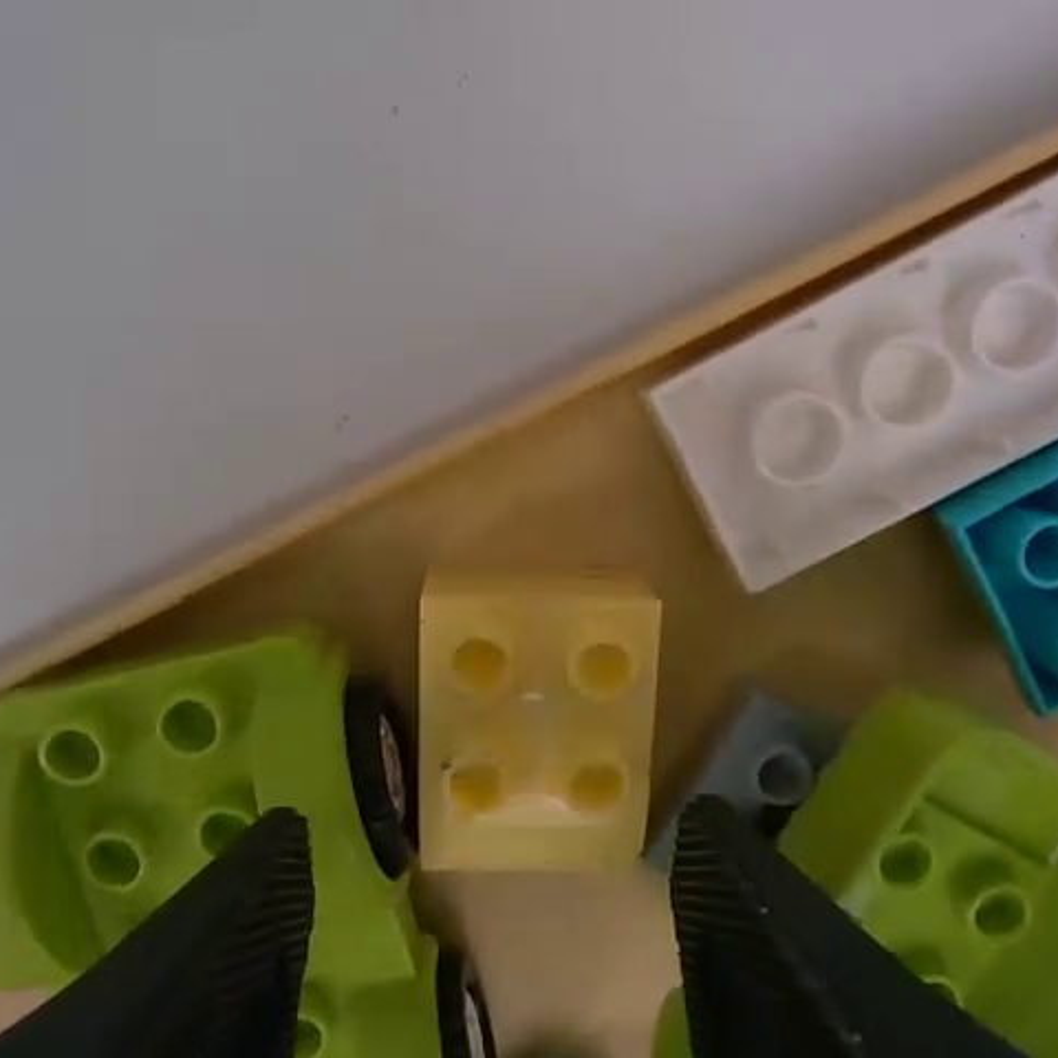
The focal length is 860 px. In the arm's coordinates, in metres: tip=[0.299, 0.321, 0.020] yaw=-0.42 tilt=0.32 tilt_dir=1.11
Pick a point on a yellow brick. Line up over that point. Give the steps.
Yellow brick: at (538, 743)
Going straight down, the gripper lands at: (494, 758)
Offset right in the picture ≈ 0.005 m
Offset up in the picture ≈ 0.002 m
Picture right, in the arm's axes = (cos(yaw), sin(yaw)) = (cos(-0.42), sin(-0.42)) = (0.913, -0.408)
Picture up, in the arm's axes = (-sin(yaw), cos(yaw)) = (0.408, 0.913)
Move = offset right × picture right + offset up × picture up = 0.005 × (0.913, -0.408) + 0.002 × (0.408, 0.913) = (0.005, 0.000) m
New position = tip + move = (0.299, 0.321) + (0.005, 0.000) = (0.304, 0.321) m
Distance to move = √(0.005² + 0.000²) = 0.005 m
Lined up before the move (within 0.02 m)? 0.005 < 0.02, so yes
